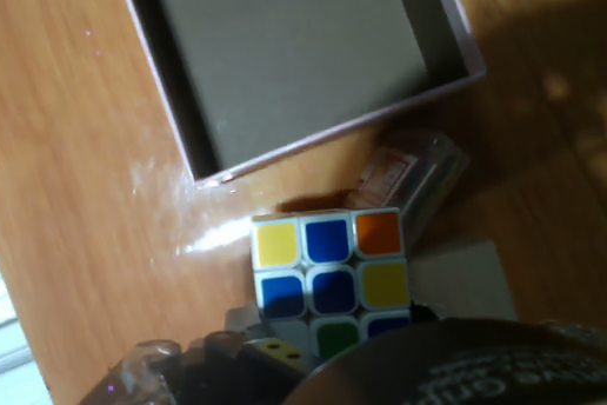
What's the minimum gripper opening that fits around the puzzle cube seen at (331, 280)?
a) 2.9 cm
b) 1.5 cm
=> b) 1.5 cm
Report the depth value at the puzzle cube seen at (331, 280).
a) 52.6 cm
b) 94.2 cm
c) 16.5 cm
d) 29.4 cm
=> c) 16.5 cm
